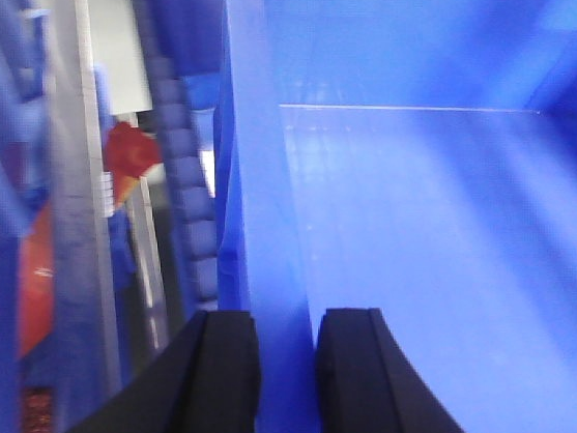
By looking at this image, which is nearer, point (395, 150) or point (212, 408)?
point (212, 408)

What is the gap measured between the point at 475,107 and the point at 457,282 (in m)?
0.131

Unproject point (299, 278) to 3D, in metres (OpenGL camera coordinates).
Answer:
(0.003, -0.014, -0.121)

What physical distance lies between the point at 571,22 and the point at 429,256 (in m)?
0.199

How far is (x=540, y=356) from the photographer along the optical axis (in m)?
0.303

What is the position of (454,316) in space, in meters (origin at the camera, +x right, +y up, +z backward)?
(0.095, -0.058, -0.303)

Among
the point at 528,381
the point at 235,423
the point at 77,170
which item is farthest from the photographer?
the point at 77,170

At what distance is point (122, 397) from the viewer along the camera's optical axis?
81 millimetres

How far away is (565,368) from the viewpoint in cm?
30.3

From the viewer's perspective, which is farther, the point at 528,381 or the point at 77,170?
the point at 77,170

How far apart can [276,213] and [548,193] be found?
305mm

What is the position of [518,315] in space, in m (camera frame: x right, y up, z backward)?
(0.140, -0.060, -0.322)

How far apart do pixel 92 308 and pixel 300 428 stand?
27.4 centimetres

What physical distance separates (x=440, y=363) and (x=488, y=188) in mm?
153

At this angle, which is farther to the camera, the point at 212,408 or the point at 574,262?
the point at 574,262

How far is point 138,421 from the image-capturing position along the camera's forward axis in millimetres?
75

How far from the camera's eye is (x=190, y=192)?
409mm

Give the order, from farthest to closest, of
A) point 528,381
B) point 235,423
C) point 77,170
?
point 77,170
point 528,381
point 235,423

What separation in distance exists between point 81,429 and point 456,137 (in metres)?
0.359

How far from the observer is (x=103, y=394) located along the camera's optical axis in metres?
0.311

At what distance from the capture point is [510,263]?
0.337 metres

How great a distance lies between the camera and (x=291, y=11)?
0.303 m

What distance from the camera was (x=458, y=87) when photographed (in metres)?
0.345
